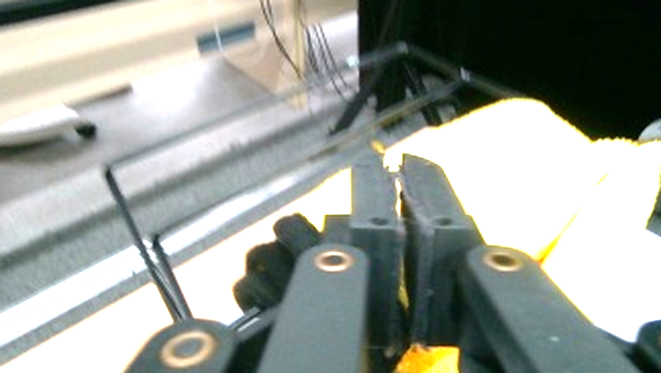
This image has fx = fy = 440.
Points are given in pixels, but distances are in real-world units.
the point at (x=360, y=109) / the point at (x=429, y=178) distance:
1.38 m
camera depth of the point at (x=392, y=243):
0.08 m
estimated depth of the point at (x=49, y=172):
1.52 m
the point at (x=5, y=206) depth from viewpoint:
1.40 m
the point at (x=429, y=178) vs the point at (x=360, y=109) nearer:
the point at (x=429, y=178)
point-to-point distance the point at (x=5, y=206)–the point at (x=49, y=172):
0.17 m
